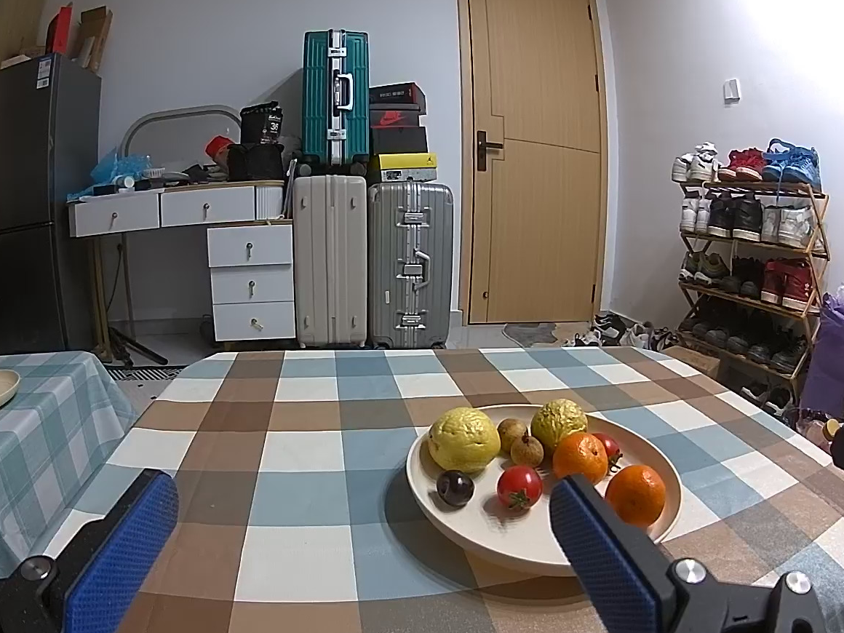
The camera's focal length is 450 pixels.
The estimated width of the wrinkled yellow-green citrus seen at <461, 440> is 5cm.
The cream plate seen at <510, 539> and the wrinkled yellow-green citrus seen at <461, 440> are 8cm apart.
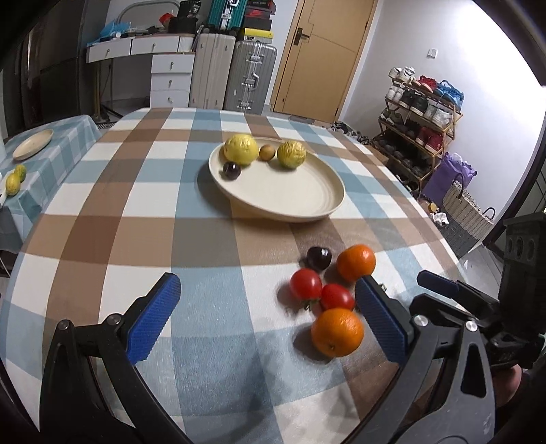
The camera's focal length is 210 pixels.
The estimated width of the large yellow fruit seen at <241, 150> is 5cm.
The large yellow fruit seen at <241, 150> and the cream plate seen at <310, 191> are 12cm apart.
